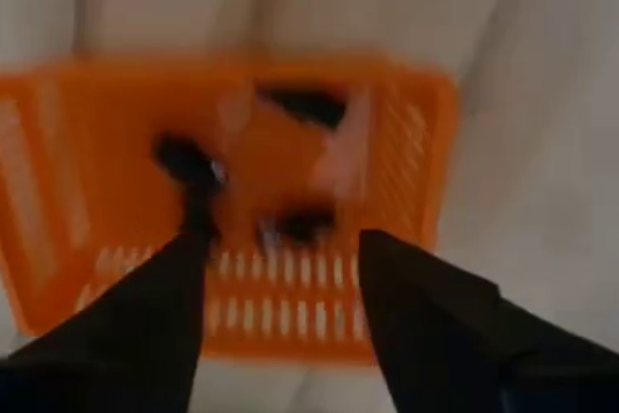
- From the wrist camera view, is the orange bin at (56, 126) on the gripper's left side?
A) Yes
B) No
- A) Yes
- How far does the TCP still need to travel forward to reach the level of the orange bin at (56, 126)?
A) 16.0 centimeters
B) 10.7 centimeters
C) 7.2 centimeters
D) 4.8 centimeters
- B) 10.7 centimeters
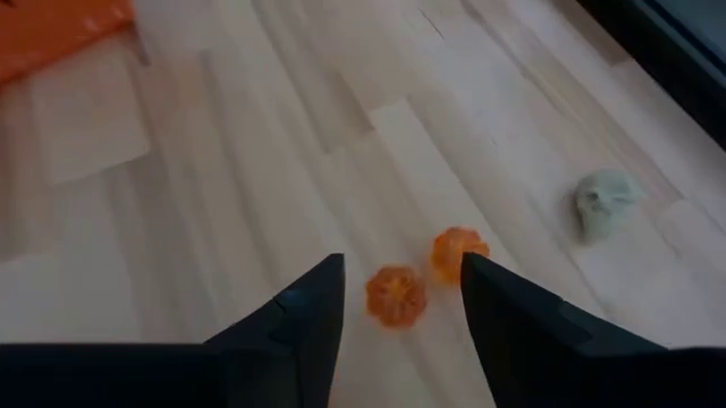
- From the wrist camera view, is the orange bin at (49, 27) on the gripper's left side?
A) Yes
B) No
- A) Yes
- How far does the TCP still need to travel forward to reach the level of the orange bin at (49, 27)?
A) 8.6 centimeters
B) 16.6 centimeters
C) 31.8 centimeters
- A) 8.6 centimeters
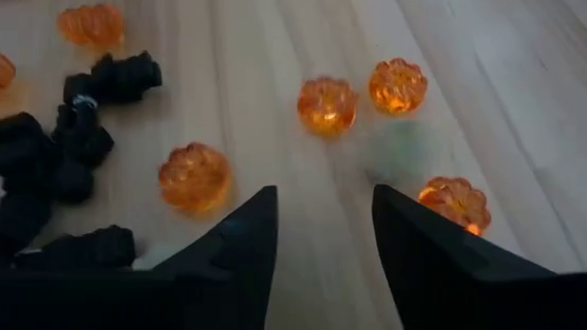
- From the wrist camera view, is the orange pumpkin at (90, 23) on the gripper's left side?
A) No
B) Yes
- B) Yes
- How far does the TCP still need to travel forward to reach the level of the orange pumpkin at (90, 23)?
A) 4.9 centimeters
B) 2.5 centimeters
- A) 4.9 centimeters
